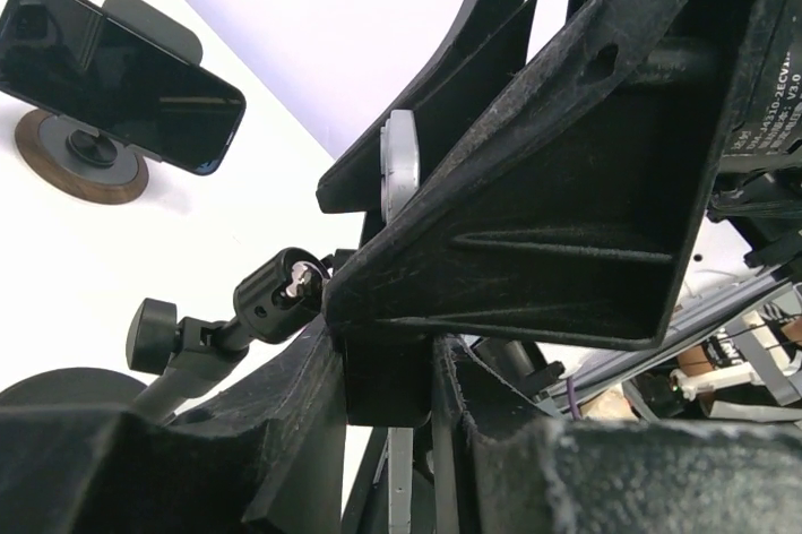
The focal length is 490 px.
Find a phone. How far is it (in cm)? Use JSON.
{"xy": [68, 59], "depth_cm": 30.9}
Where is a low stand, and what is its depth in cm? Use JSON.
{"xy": [94, 169], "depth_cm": 37.6}
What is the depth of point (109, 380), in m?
0.293
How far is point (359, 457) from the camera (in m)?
0.426
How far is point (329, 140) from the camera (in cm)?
75.6
